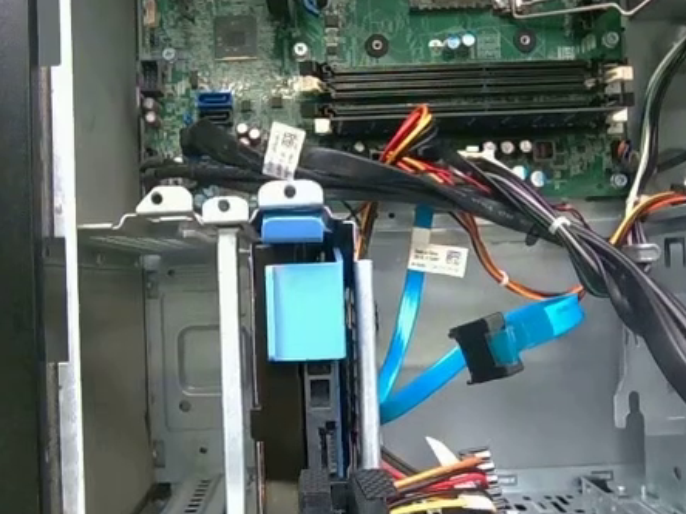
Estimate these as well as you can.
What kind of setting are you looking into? I am looking into the open metal case of a computer.
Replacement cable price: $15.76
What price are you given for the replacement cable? The replacement cable is priced at $15.76.
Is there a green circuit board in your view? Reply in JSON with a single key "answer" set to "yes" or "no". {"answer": "yes"}
Please report the distance between the lens and the motherboard @ [428, 23]. 314 mm
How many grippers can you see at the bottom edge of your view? One gripper
